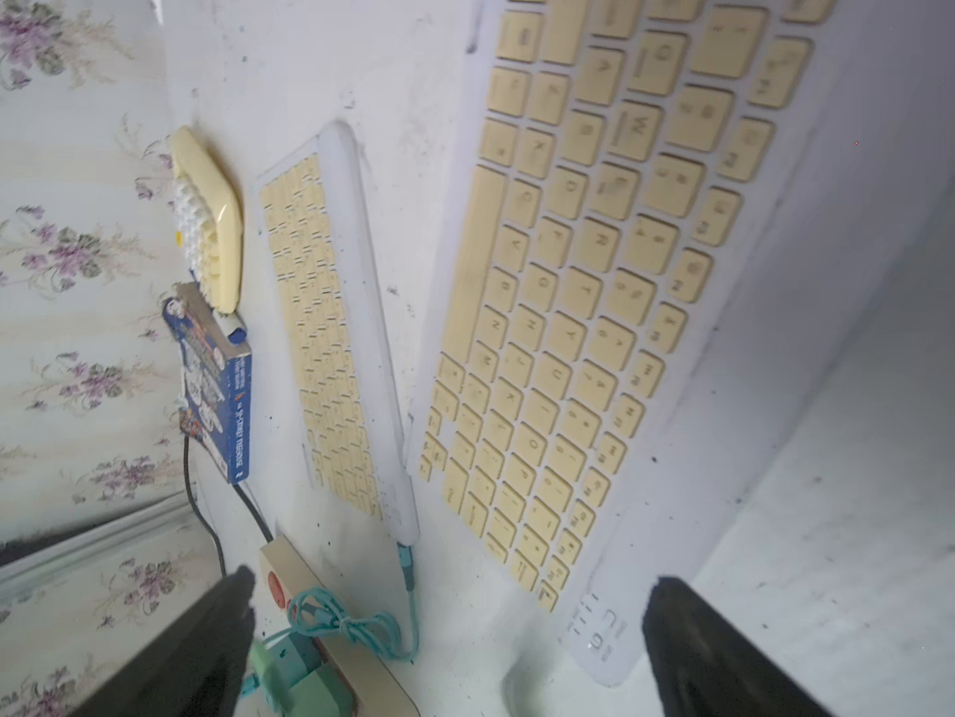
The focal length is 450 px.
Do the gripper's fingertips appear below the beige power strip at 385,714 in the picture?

No.

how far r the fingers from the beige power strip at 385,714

33.4 centimetres.

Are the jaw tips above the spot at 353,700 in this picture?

Yes.

